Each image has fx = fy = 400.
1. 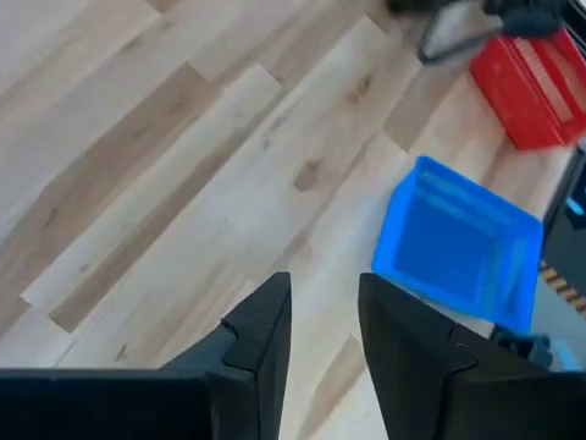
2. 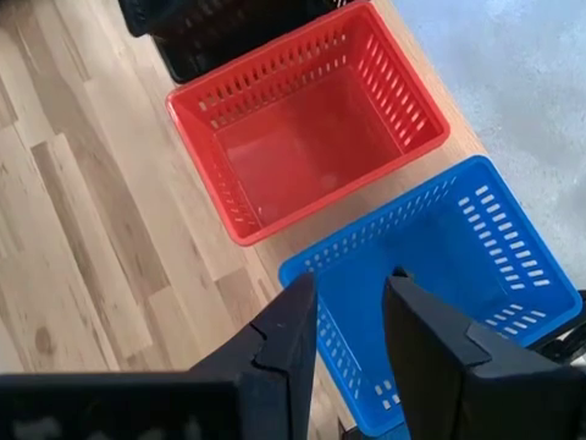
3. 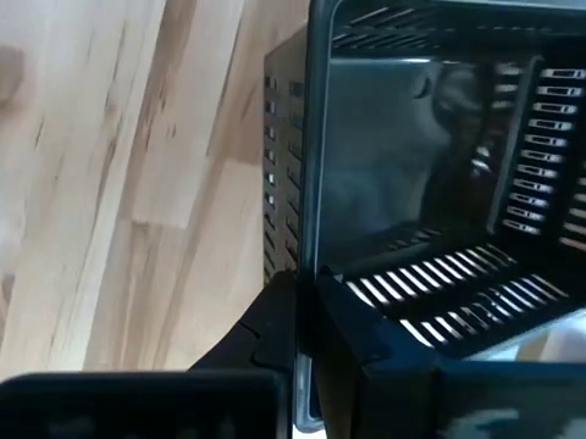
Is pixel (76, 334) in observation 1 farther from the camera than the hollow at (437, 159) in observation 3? yes
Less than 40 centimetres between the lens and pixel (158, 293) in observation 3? yes
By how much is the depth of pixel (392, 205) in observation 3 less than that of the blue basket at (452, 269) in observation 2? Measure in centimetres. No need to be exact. 6 centimetres
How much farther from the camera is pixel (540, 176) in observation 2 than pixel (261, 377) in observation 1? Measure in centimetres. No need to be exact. 124 centimetres
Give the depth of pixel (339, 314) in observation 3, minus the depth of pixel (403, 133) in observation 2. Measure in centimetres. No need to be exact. -22 centimetres
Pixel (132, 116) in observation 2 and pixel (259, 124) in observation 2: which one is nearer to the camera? pixel (259, 124) in observation 2
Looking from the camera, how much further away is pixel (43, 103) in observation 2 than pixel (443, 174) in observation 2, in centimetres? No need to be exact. roughly 25 centimetres
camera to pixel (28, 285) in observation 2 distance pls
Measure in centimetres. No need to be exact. roughly 46 centimetres
